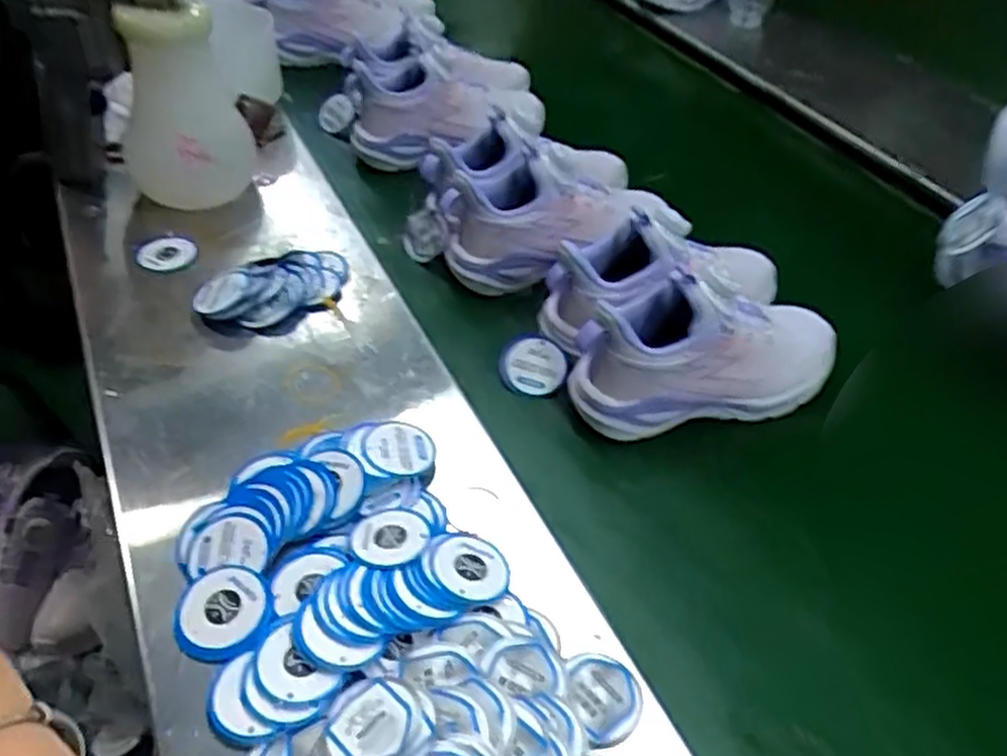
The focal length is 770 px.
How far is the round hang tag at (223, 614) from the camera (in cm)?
42.6
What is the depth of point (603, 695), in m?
0.402
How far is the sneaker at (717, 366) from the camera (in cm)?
56.9
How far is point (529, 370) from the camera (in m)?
0.603
